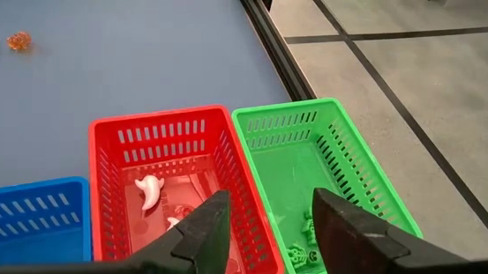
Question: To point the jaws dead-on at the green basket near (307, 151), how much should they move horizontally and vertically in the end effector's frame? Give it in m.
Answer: right 0.06 m / down 0.05 m

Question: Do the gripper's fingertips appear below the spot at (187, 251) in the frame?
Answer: no

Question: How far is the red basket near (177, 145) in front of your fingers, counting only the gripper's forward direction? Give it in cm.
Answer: about 16 cm

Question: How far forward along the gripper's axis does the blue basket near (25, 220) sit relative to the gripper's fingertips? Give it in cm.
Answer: about 8 cm

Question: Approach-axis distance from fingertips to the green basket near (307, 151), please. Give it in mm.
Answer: about 201 mm

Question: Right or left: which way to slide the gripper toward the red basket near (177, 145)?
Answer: left

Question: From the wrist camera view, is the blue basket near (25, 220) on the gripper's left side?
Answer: yes

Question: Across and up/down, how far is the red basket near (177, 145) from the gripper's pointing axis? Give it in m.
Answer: left 0.07 m / down 0.03 m

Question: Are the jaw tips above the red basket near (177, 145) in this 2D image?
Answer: no

